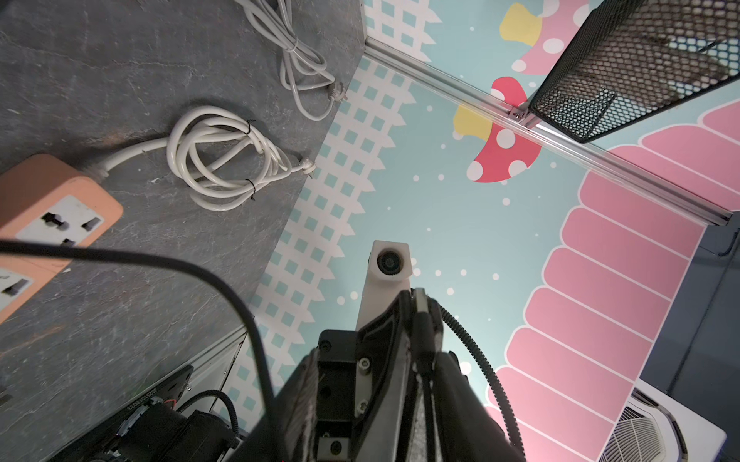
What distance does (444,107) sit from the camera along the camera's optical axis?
2.222ft

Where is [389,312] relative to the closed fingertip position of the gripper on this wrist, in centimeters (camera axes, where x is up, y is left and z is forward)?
(0.4, -0.9, 4.9)

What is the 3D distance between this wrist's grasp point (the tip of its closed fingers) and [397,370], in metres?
0.022

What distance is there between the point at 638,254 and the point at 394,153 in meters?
0.648

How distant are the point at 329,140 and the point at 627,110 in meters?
0.582

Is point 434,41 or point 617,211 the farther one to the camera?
point 617,211

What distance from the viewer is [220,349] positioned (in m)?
0.576

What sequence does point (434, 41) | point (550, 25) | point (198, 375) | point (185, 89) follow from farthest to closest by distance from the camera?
point (434, 41)
point (198, 375)
point (550, 25)
point (185, 89)

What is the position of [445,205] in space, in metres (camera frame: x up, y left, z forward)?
(0.045, -0.186, 0.669)

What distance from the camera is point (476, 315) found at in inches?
25.76

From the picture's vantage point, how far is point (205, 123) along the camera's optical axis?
26.9 cm

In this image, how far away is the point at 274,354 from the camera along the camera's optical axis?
2.254 ft

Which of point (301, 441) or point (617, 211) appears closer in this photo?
point (301, 441)

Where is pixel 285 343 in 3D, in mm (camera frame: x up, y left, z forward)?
(-298, 233, 686)

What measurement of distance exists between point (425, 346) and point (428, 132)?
0.654 m

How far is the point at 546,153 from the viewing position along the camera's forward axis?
0.658m

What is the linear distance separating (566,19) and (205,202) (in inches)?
22.37

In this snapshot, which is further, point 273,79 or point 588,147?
point 588,147

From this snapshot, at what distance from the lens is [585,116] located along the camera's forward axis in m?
0.297

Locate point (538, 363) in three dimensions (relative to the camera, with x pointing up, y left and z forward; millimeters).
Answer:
(-324, -409, 642)

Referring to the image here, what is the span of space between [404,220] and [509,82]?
374 millimetres

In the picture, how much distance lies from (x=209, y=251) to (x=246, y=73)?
24.1 centimetres

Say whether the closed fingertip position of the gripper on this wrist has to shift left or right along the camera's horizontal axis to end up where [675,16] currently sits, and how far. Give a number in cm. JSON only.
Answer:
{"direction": "right", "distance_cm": 21.1}

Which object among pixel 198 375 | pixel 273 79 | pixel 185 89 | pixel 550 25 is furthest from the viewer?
pixel 198 375

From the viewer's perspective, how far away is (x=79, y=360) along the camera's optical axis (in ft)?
0.854

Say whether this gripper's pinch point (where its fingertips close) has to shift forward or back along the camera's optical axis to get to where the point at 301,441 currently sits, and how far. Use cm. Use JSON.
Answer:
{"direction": "back", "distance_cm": 1.8}

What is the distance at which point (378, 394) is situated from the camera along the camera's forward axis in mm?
120
